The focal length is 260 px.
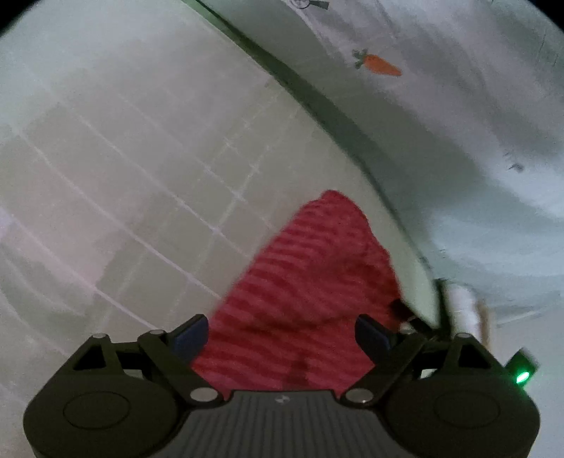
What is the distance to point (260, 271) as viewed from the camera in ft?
0.676

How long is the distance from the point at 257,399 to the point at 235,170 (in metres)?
0.226

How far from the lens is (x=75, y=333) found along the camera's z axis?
122 millimetres

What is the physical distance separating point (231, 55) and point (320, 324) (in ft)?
1.190

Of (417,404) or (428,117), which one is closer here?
(417,404)

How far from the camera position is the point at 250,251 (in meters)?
0.236

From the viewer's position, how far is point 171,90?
0.689 feet

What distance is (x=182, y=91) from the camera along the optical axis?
219 millimetres

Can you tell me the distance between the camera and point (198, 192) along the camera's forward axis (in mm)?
211

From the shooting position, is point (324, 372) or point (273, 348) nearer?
point (273, 348)

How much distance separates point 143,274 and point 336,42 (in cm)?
35.6

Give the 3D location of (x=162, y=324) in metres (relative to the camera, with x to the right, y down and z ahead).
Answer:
(-0.081, 0.045, 0.166)

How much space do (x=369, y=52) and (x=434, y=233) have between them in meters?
0.390

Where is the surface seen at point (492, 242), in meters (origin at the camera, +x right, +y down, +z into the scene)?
(0.467, -0.037, 0.443)

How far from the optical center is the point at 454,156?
336mm

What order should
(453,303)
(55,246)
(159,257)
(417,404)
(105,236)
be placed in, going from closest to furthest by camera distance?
(417,404) → (55,246) → (105,236) → (159,257) → (453,303)

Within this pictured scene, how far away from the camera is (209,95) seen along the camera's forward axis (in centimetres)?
24.4

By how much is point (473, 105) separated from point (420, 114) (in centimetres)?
9.1

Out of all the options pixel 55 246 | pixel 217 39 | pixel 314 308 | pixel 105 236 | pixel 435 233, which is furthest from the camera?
pixel 435 233

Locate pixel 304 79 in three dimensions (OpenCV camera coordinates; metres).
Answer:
(0.037, -0.273, 0.333)

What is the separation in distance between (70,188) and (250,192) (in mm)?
165

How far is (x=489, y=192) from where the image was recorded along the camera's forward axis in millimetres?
353

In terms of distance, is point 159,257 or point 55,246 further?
point 159,257
